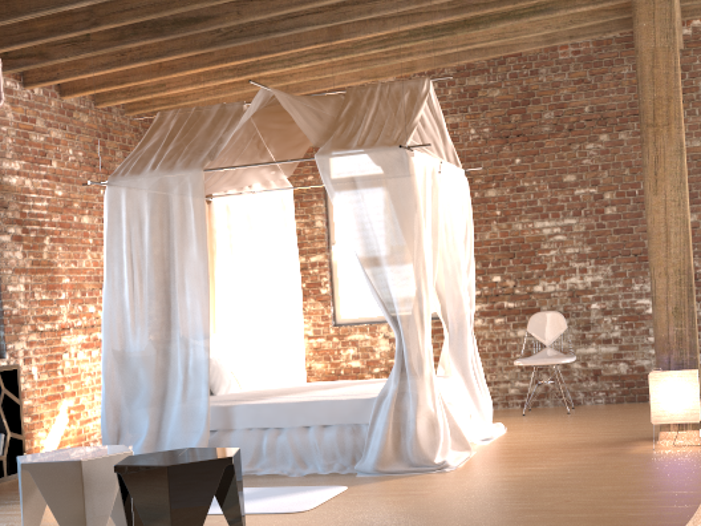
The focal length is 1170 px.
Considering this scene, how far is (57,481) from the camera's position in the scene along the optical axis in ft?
18.0

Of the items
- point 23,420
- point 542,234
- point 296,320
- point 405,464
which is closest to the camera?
point 405,464

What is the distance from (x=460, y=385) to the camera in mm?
9260

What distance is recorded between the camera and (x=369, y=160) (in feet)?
25.3

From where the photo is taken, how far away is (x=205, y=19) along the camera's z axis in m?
8.65

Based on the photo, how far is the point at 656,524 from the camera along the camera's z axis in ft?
17.7

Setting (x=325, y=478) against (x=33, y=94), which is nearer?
(x=325, y=478)

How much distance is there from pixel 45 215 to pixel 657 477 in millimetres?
5679

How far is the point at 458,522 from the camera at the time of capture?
5759 mm

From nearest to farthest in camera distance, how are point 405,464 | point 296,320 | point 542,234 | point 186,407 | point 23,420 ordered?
point 405,464
point 186,407
point 23,420
point 296,320
point 542,234

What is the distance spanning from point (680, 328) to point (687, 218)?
751 mm

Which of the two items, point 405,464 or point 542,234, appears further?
point 542,234

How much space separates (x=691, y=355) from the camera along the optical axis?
796cm

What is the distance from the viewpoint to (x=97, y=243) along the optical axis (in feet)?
35.2

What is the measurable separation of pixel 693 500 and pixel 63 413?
5802 mm

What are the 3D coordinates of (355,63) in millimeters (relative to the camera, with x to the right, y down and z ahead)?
(35, -1814, 10762)

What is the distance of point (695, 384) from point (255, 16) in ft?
13.2

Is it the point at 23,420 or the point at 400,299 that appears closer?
the point at 400,299

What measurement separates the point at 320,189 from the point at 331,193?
12.2ft

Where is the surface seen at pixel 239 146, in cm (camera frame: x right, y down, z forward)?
(-88, -91, 926)

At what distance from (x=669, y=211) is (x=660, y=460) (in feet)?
5.80

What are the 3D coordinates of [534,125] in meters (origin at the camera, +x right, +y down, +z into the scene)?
(1.70, -1.27, 10.92)

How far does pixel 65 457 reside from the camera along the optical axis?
5626 millimetres
